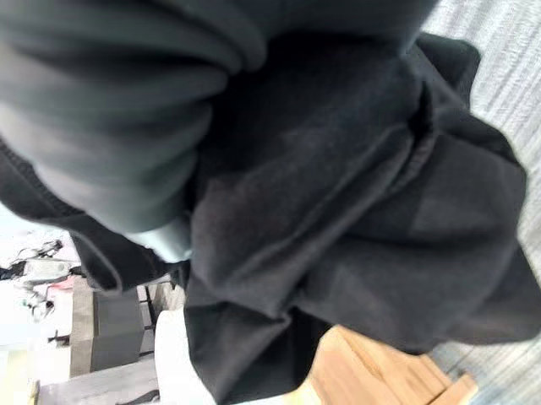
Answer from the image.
the spot at (291, 17) range from camera (centimeters): 6.4
depth to the spot at (308, 296) (centimeters): 7.5
the spot at (204, 113) camera depth (centimeters): 6.6
the spot at (473, 217) depth estimate (centimeters): 7.8
estimated 3D distance, the spot at (204, 113) to the spot at (291, 17) (centimeters): 3.1
the spot at (292, 301) observed depth (centimeters): 7.4
camera range to the spot at (348, 56) (centimeters): 7.5
measured depth of the spot at (427, 294) (centimeters): 7.4
